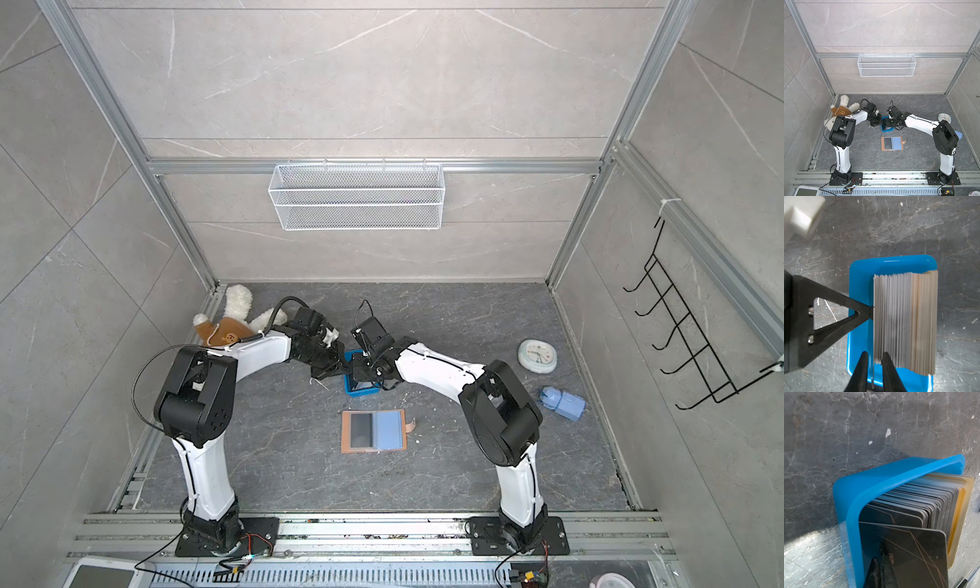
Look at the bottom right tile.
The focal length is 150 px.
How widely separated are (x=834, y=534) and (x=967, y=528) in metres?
0.326

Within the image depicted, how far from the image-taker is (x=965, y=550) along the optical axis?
39.5 cm

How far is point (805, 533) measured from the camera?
0.303 feet

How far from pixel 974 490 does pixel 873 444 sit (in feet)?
0.834

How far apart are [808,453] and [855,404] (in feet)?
0.123

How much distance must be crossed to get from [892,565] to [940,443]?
0.122m

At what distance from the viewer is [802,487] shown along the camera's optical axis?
3.20 inches

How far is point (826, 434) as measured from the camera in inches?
3.12

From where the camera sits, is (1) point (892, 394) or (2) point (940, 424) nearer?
(1) point (892, 394)

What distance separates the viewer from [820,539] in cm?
10.0

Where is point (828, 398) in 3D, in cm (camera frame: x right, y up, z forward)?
(-2.8, 4.5, 7.4)

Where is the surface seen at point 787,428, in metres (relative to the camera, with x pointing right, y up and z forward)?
(-0.045, 0.027, 0.068)

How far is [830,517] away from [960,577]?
0.525 metres

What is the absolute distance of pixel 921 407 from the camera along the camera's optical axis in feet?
0.385

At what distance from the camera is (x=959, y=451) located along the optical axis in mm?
186

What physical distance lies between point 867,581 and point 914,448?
0.331 feet

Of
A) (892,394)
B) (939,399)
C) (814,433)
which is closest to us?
(814,433)

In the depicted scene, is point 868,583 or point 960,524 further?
point 960,524

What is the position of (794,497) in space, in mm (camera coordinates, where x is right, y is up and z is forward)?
(-48, -4, 80)

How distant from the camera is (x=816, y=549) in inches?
3.99

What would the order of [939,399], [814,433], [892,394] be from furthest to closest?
[939,399] > [892,394] > [814,433]

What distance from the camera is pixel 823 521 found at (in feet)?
0.318
